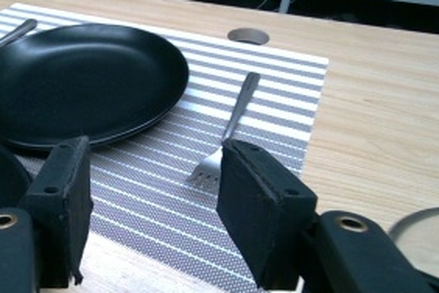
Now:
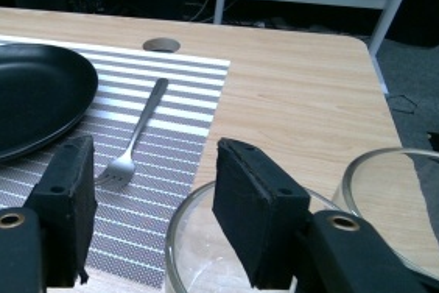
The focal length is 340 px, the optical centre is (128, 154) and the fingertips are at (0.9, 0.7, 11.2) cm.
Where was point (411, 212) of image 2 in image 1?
out of view
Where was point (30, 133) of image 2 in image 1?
[115, 119]
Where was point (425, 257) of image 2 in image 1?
out of view
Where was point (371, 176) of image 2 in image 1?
out of view
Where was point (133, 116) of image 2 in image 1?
[223, 111]
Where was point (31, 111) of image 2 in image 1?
[116, 96]
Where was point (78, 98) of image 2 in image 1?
[166, 87]
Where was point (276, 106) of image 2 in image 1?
[387, 114]
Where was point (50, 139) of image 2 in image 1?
[138, 128]
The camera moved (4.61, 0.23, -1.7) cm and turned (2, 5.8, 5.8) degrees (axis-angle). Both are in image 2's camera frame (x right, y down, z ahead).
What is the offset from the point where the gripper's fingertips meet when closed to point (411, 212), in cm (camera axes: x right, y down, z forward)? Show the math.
In image 1: out of view, so can't triangulate
Estimated depth ≈ 13.6 cm
Right of the camera ≈ 11.5 cm
Down from the camera ≈ 2.4 cm
Offset = (right, down, depth) − fingertips = (11.5, 2.4, 13.6) − (0.9, 0.7, 11.2) = (10.6, 1.7, 2.4) cm
Would closing now pinch that exact spot? no
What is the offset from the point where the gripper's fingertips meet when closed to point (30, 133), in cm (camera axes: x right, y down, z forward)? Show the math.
In image 1: (115, 119)
Lens distortion: small
With the camera's turn undone = (115, 119) rotated by (-2, -5.8, -5.8) degrees = (78, 134)
Disparity in x = 78 − 30 = 48 px
Pixels from centre = 78 − 128 = -50 px
Depth = (focal length × move right − pixels from centre × move ahead) ÷ disparity = (340 × 4.61 − (-50) × (-1.7)) ÷ 48 = (1567.4 − 85) ÷ 48 = 1482.4 ÷ 48 = 30.9 cm
Right of the camera = (x − centre x) × depth ÷ focal length = (30 − 128) × 30.9 ÷ 340 = -8.9 cm
Down from the camera = (y − centre y) × depth ÷ focal length = (133 − 154) × 30.9 ÷ 340 = -1.9 cm
Offset = (right, down, depth) − fingertips = (-8.9, -1.9, 30.9) − (0.9, 0.7, 11.2) = (-9.8, -2.6, 19.7) cm
Would closing now pinch that exact spot? no
